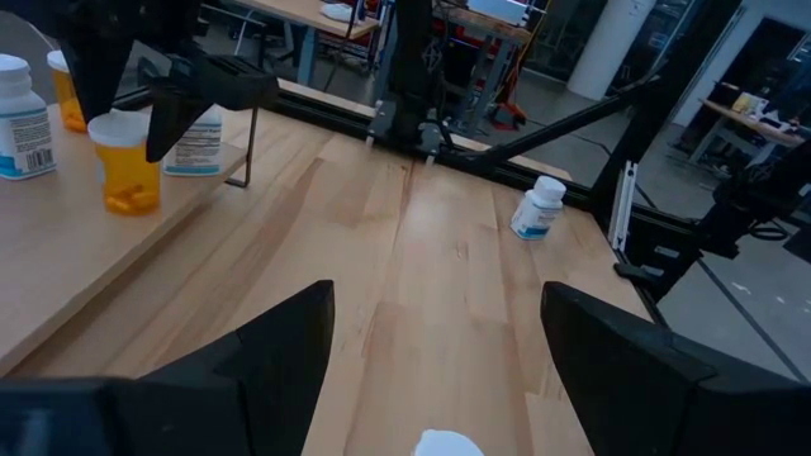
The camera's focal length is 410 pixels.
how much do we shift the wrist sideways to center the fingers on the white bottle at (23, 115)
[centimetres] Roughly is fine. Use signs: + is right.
-29

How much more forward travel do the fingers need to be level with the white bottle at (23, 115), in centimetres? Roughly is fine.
21

